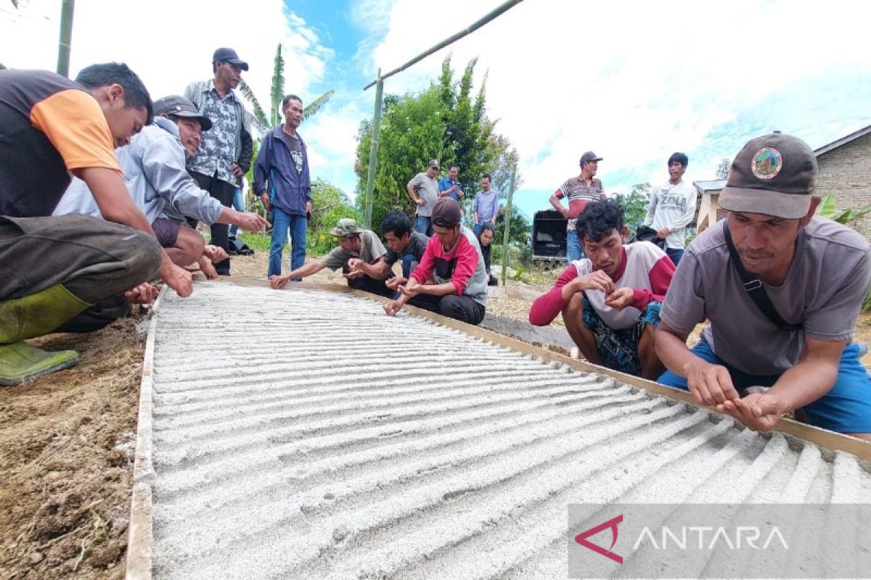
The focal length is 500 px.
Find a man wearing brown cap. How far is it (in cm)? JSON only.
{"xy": [221, 138], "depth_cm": 392.8}
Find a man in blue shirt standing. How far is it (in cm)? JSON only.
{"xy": [284, 185], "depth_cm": 432.8}
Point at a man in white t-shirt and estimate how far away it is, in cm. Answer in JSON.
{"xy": [610, 293], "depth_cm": 274.8}
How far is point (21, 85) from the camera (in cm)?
205.3
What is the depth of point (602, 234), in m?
2.733
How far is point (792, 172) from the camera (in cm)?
178.1
